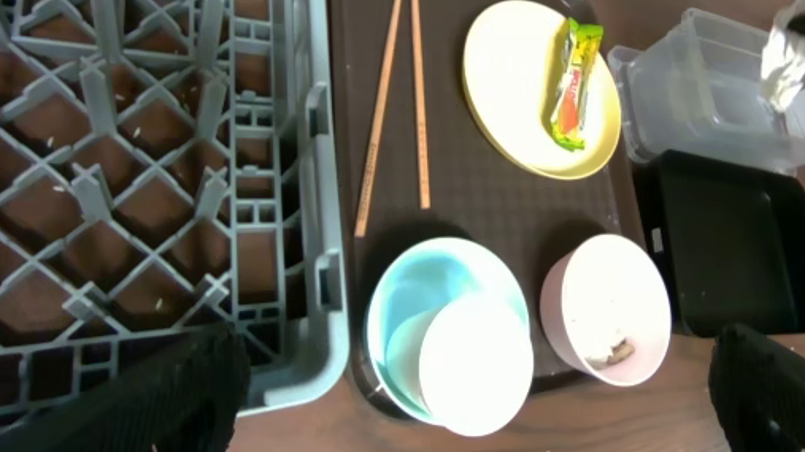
[request] What is the lateral distance, with direction, from the gripper tips to the grey dish rack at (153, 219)? Tell me briefly.
[reply] It comes to 0.193 m left.
[request] I need the approach-axis distance from the fingertips to the grey dish rack. Tell me briefly.
[reply] 0.193 m from the fingertips.
[request] Does the light blue bowl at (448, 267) lie left or right of the jaws? Tell me briefly.
[reply] Left, no doubt.
[request] What advance is still needed to bring the fingertips level with the light blue bowl? Tell me briefly.
[reply] Roughly 0.235 m.
